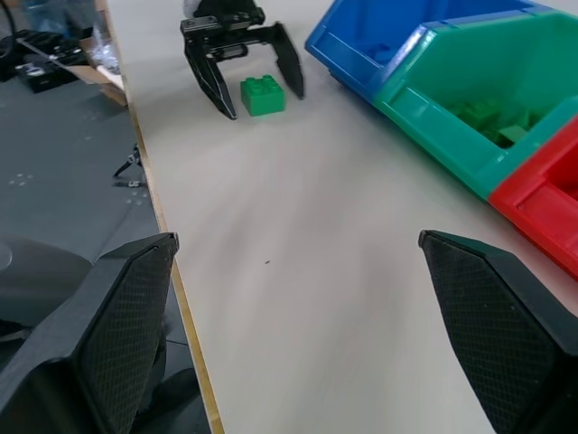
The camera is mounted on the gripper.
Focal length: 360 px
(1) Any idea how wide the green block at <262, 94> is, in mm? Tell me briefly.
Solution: For the green block at <262, 94>, the width is 37 mm.
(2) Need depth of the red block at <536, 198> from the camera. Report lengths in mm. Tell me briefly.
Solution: The red block at <536, 198> appears at a camera distance of 198 mm.
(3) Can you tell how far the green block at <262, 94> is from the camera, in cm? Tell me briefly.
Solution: The camera is separated from the green block at <262, 94> by 30.3 cm.
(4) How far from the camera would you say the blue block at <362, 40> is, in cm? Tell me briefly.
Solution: The camera is separated from the blue block at <362, 40> by 36.0 cm.
